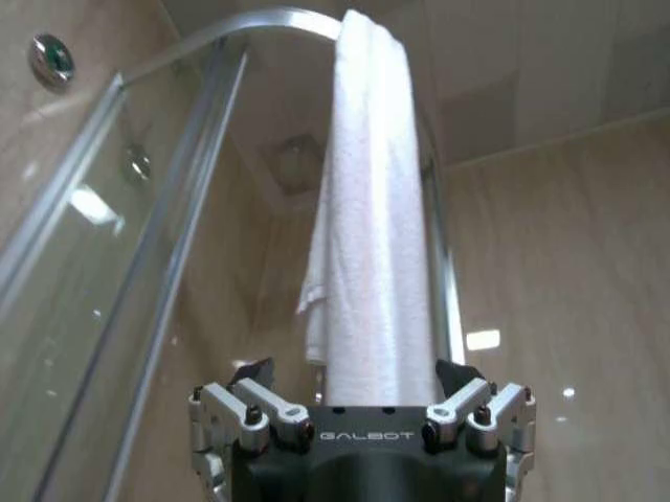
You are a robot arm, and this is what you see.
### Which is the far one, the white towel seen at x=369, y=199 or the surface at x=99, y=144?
My answer is the surface at x=99, y=144.

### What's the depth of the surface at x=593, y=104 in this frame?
I'd estimate 120.2 centimetres.

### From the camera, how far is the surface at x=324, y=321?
It's roughly 53.4 centimetres from the lens.

